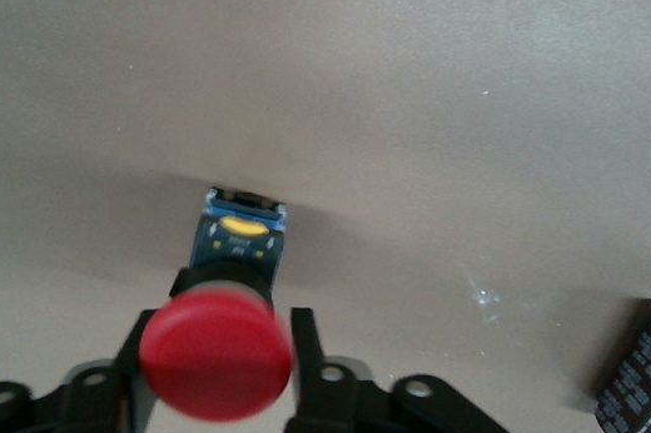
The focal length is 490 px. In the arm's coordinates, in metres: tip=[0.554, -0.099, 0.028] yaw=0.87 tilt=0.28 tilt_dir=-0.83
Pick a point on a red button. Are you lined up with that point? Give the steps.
Red button: at (217, 358)
Where the gripper would land: (227, 336)
Error right in the image ≈ 0.001 m
Error up in the image ≈ 0.025 m, ignoring height (the point only appears below the landing spot because of the viewpoint)
Image right, in the arm's axes = (cos(yaw), sin(yaw)) = (cos(0.87), sin(0.87)) = (0.645, 0.764)
Image up, in the arm's axes = (-sin(yaw), cos(yaw)) = (-0.764, 0.645)
Move = error right · image right + error up · image up = 0.001 · (0.645, 0.764) + 0.025 · (-0.764, 0.645) = (-0.018, 0.017) m
Goal = tip + move = (0.554, -0.099) + (-0.018, 0.017) = (0.536, -0.082) m
Distance to move = √((-0.018)² + 0.017²) = 0.025 m
Lined up (within 0.02 m)? 0.025 ≥ 0.02, so no
